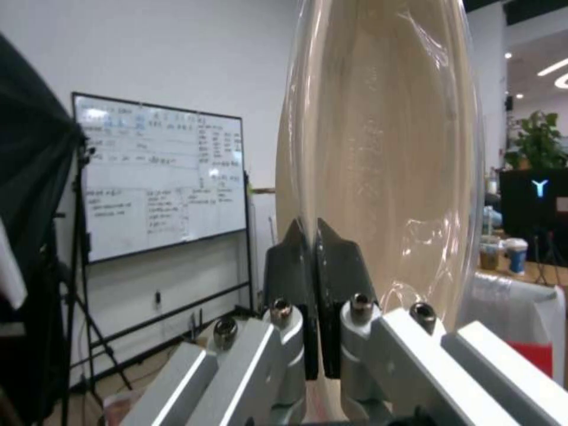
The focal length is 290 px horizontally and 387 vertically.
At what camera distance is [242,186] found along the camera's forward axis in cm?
299.3

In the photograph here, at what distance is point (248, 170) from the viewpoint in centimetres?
318.7

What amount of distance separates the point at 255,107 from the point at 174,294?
5.619ft

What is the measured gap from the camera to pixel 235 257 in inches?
127.60

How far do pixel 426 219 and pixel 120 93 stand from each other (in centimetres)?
254.5

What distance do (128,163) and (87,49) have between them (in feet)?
2.162

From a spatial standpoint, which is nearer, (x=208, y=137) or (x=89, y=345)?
(x=89, y=345)

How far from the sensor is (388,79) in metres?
0.187

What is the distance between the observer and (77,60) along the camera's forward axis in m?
2.012

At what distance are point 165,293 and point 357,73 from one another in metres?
2.763

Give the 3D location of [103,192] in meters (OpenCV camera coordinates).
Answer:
(-1.275, -0.128, 2.037)

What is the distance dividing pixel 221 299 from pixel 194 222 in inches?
31.72

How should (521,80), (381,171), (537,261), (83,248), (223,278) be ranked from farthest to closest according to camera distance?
(521,80) > (223,278) > (83,248) > (537,261) > (381,171)

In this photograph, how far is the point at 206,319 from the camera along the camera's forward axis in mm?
2932

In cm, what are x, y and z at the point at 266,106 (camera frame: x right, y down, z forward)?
(-18.9, -95.9, 336.2)

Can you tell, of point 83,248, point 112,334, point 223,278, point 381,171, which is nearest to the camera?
point 381,171

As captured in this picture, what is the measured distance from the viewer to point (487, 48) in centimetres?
453.2

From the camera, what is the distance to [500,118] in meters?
4.513

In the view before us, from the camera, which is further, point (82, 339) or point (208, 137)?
point (208, 137)

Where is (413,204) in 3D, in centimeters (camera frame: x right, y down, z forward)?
(8.5, -0.6, 18.7)

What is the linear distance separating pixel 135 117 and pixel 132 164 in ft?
0.880

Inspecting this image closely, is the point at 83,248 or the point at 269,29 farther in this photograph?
the point at 269,29

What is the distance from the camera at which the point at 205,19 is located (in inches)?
108.06
